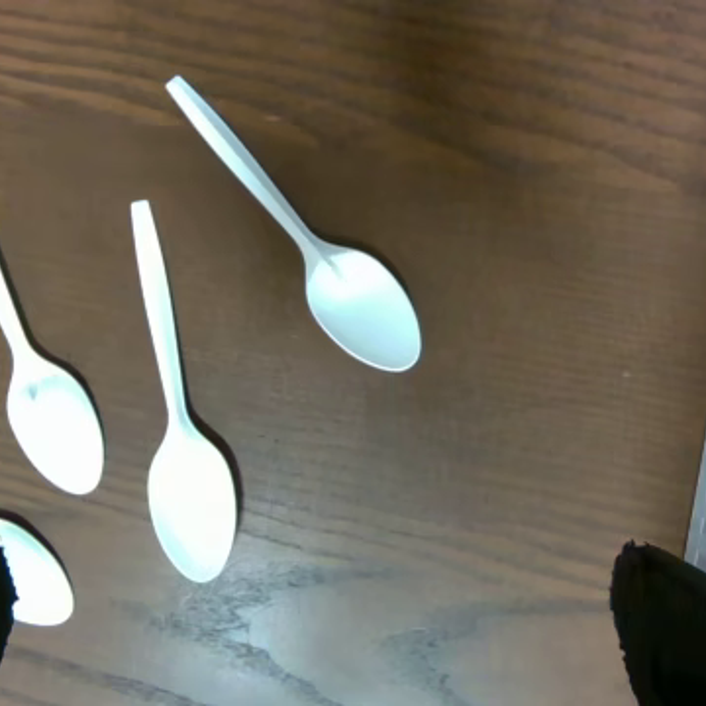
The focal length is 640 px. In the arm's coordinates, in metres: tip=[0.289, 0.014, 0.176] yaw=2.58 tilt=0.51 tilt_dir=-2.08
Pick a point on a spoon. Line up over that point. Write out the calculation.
Spoon: pixel (359, 301)
Where the gripper would land: (313, 454)
Gap right in the picture ≈ 0.020 m
Gap up in the picture ≈ 0.067 m
Picture right, in the arm's axes = (cos(yaw), sin(yaw)) = (cos(2.58), sin(2.58)) = (-0.846, 0.533)
Picture up, in the arm's axes = (-sin(yaw), cos(yaw)) = (-0.533, -0.846)
Move = gap right · picture right + gap up · picture up = 0.020 · (-0.846, 0.533) + 0.067 · (-0.533, -0.846) = (-0.053, -0.046) m
Target = tip + move = (0.289, 0.014) + (-0.053, -0.046) = (0.236, -0.032) m
Length of the move = √((-0.053)² + (-0.046)²) = 0.070 m
Lined up before the move (within 0.02 m)? 0.070 ≥ 0.02, so no
